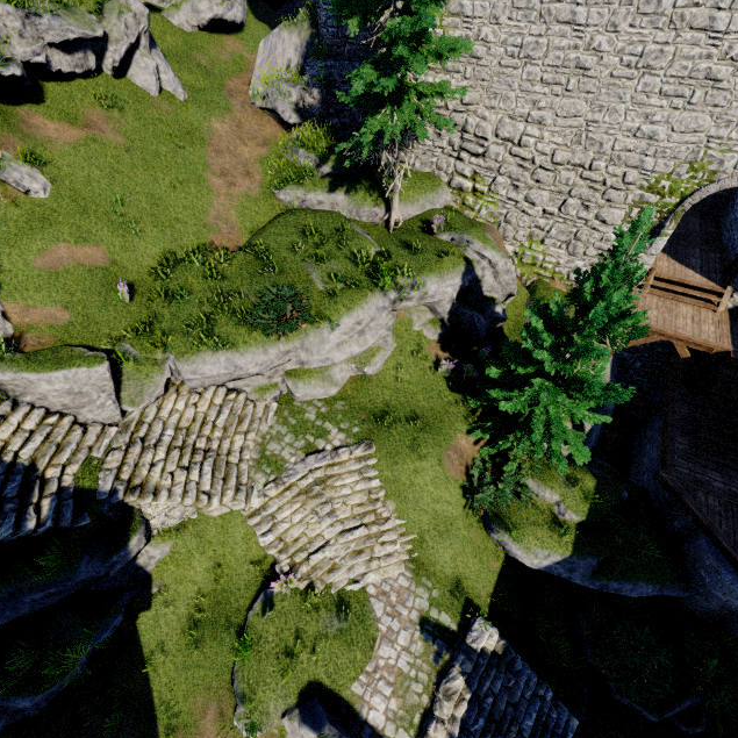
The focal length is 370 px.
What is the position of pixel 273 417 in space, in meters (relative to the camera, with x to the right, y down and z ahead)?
(-3.24, 1.65, 12.62)

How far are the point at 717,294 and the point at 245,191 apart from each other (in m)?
19.0

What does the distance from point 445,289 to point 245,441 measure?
8397mm

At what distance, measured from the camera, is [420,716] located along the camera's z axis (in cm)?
932

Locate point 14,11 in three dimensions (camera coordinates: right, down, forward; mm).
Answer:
(-10548, -10654, 11053)

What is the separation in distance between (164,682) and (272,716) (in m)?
3.22

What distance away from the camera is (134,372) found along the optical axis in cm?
1083

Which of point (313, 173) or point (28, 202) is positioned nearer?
point (28, 202)

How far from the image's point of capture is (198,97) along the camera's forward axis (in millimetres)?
15787

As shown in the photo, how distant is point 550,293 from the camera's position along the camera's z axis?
15.6 metres

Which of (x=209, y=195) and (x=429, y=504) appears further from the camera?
(x=209, y=195)

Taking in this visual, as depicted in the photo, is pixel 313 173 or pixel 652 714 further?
pixel 313 173

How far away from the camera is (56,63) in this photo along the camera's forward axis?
481 inches

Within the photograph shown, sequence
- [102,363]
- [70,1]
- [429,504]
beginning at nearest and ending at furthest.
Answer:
[102,363] < [429,504] < [70,1]

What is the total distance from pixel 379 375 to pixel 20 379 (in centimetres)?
995

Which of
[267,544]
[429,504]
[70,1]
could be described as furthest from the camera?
[70,1]

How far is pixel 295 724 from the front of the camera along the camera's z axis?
29.1ft

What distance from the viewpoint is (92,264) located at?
1167cm

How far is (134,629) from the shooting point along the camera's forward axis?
10.2 metres

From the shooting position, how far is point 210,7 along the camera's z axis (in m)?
17.3

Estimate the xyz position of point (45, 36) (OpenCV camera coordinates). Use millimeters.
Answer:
(-10232, -10529, 11764)

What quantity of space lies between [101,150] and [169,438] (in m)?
10.3

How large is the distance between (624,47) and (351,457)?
14.8 meters
